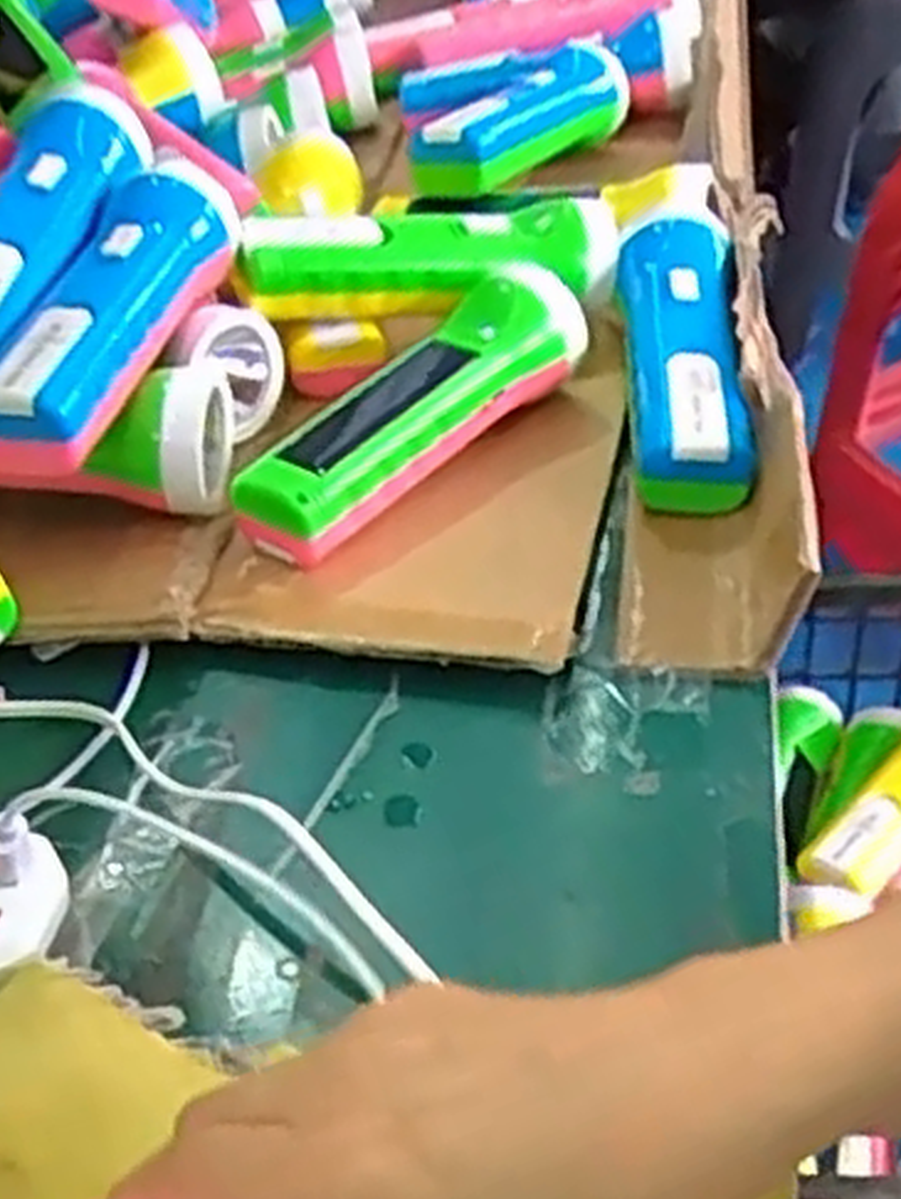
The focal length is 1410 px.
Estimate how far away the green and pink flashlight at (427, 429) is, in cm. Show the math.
Edge pixels: (254, 545), (571, 290)
Real size ≈ 15.7 cm
Size in the image = √((571 − 254)² + (545 − 290)²) = 407 px
Distance from the camera = focal length × real size / size in the image = 1410 × 15.7 / 407 = 54.4 cm
